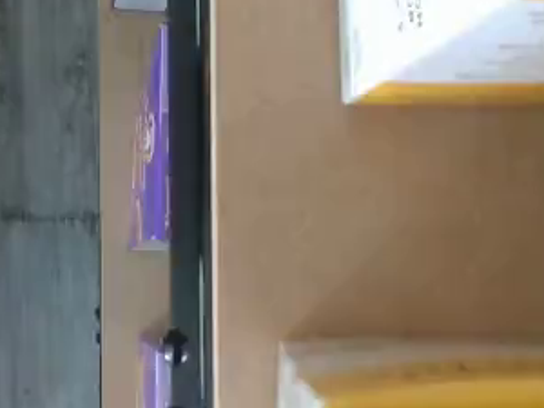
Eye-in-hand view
(1) What is the direct line distance between the brown shelf board at pixel (354, 229) and pixel (191, 51)? A rough figure will do. Tell me briefly.
Solution: Close to 3 in.
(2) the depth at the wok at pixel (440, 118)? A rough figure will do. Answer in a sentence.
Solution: I can't find the wok in this picture.
